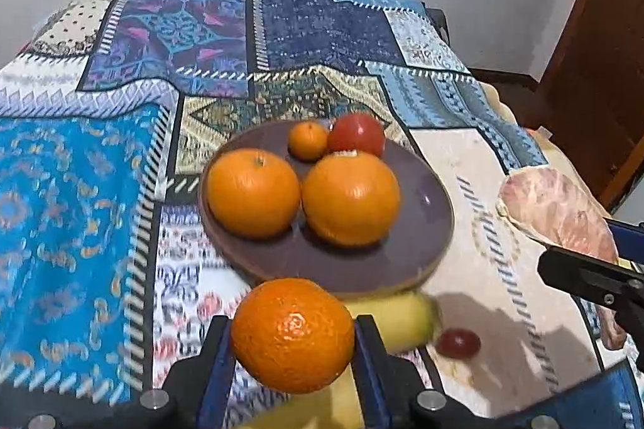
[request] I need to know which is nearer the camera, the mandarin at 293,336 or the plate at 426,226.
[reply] mandarin
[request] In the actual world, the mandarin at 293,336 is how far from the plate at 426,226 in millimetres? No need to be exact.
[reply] 211
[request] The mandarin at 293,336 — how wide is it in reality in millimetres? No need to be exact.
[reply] 35
